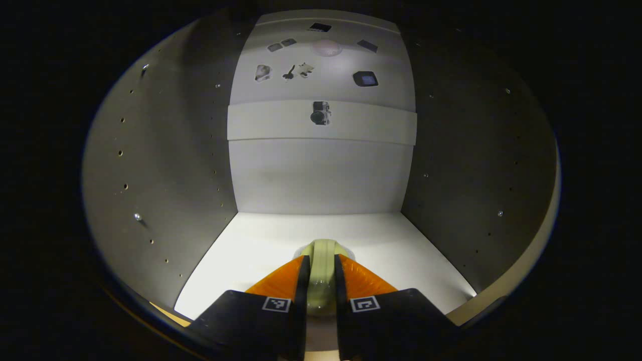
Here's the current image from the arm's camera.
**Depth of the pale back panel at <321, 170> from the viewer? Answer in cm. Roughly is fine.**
28 centimeters

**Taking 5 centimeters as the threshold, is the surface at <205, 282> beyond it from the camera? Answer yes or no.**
yes

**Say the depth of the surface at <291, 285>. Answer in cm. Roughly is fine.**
8 centimeters

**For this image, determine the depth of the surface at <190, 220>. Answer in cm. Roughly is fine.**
15 centimeters

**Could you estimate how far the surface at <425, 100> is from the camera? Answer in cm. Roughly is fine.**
21 centimeters

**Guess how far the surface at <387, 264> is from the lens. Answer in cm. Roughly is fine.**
18 centimeters

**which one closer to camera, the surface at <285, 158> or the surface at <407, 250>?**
the surface at <407, 250>

